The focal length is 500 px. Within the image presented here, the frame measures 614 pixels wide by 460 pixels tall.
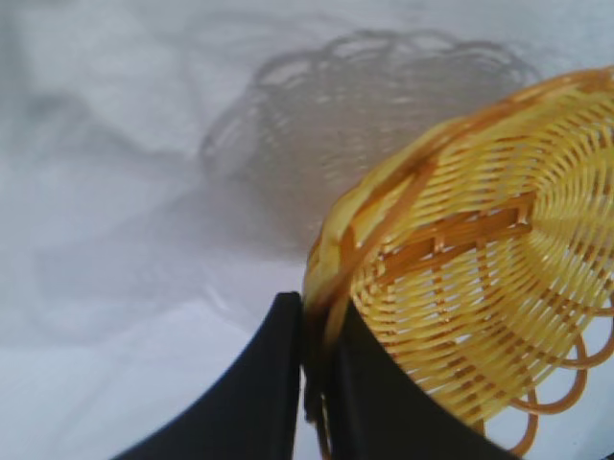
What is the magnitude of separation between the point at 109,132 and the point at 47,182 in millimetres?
23

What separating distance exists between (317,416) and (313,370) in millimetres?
11

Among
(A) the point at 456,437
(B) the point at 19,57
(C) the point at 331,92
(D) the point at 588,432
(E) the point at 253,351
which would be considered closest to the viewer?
(A) the point at 456,437

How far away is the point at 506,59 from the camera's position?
21.1 centimetres

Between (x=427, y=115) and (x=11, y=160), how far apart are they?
147 millimetres

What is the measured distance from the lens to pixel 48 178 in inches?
5.67

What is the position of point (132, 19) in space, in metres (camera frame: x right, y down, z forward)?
(-0.051, -0.056, 0.141)

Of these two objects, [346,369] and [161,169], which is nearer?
[346,369]

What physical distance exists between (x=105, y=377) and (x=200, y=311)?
0.038 m

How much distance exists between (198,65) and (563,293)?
0.175 meters

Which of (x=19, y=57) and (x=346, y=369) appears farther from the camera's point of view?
(x=19, y=57)

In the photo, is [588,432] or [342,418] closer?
[342,418]

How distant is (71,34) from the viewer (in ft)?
0.444

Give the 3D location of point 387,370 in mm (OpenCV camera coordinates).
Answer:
(13, 27, 86)

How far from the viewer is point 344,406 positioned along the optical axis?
0.076 m

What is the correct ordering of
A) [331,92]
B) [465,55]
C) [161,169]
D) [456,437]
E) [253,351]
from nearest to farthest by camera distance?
[456,437]
[253,351]
[161,169]
[331,92]
[465,55]

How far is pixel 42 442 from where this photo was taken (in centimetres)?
17.0

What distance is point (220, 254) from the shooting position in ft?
0.586

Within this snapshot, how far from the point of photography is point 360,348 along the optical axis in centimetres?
9.3

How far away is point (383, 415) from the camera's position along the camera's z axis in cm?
7.2

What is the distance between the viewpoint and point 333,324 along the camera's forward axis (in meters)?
0.102

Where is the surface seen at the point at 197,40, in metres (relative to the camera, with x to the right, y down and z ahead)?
(-0.035, -0.054, 0.151)

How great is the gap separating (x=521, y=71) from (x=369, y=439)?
195 millimetres
